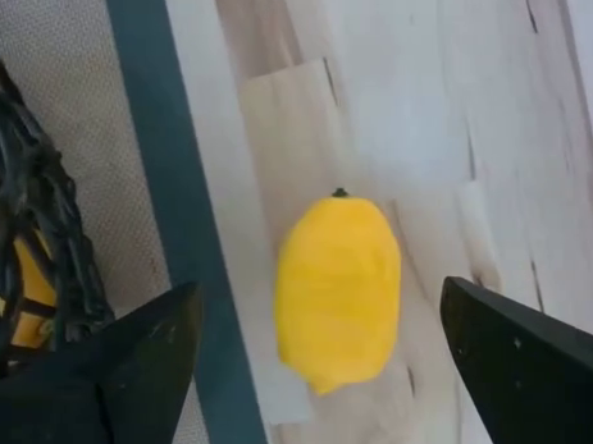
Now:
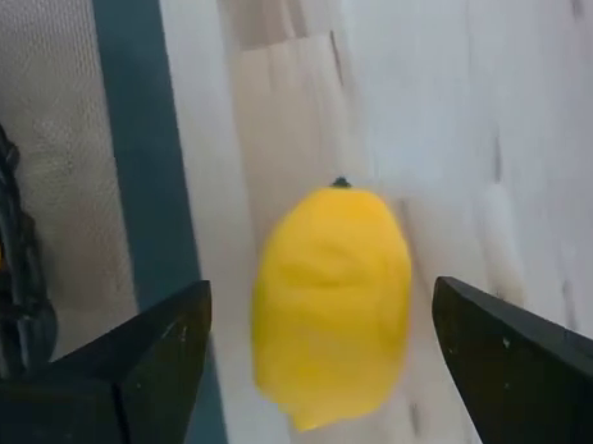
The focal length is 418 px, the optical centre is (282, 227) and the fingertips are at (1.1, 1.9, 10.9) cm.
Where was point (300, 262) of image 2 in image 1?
[310, 262]
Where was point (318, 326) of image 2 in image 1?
[328, 313]
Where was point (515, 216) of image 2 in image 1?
[488, 207]
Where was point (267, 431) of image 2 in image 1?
[290, 395]
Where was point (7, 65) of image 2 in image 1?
[47, 97]
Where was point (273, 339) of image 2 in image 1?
[292, 324]
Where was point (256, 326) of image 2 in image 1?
[278, 314]
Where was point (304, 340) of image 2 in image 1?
[317, 324]
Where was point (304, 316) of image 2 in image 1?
[317, 305]
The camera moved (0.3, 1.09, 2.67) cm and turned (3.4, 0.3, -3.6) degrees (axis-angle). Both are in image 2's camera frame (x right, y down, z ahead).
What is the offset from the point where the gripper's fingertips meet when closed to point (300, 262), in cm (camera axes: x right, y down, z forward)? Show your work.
In image 1: (310, 262)
Lens distortion: small
Without the rotation = (310, 262) rotated by (-3.4, -0.3, 3.6) degrees = (305, 289)
Parallax in y = 289 − 262 = 27 px
Pixels from centre = 289 − 227 = 62 px
Depth = (focal length × move down − pixels from centre × move ahead) / parallax = (418 × 1.09 − 62 × 2.67) / 27 = (455.62 − 165.54) / 27 = 290.08 / 27 = 10.7 cm
Right of the camera = (x − centre x) × depth / focal length = (300 − 282) × 10.7 / 418 = 0.5 cm
Down from the camera = (y − centre y) × depth / focal length = (262 − 227) × 10.7 / 418 = 0.9 cm
Offset = (right, down, depth) − fingertips = (0.5, 0.9, 10.7) − (1.1, 1.9, 10.9) = (-0.6, -1.0, -0.2) cm
Would the fingertips close on that exact spot? yes
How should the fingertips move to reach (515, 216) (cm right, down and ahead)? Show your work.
In image 1: (488, 207)
Lens distortion: small
Without the rotation = (488, 207) rotated by (-3.4, -0.3, 3.6) degrees = (485, 245)
Parallax in x = 485 − 515 = -30 px
Pixels from centre = 485 − 282 = 203 px
Depth = (focal length × move right − pixels from centre × move ahead) / parallax = (418 × 0.3 − 203 × 2.67) / (-30) = (125.4 − 542.01) / (-30) = -416.61 / (-30) = 13.9 cm
Right of the camera = (x − centre x) × depth / focal length = (515 − 282) × 13.9 / 418 = 7.7 cm
Down from the camera = (y − centre y) × depth / focal length = (216 − 227) × 13.9 / 418 = -0.4 cm
Offset = (right, down, depth) − fingertips = (7.7, -0.4, 13.9) − (1.1, 1.9, 10.9) = (6.6, -2.3, 3.0) cm
Would the fingertips close on that exact spot? no
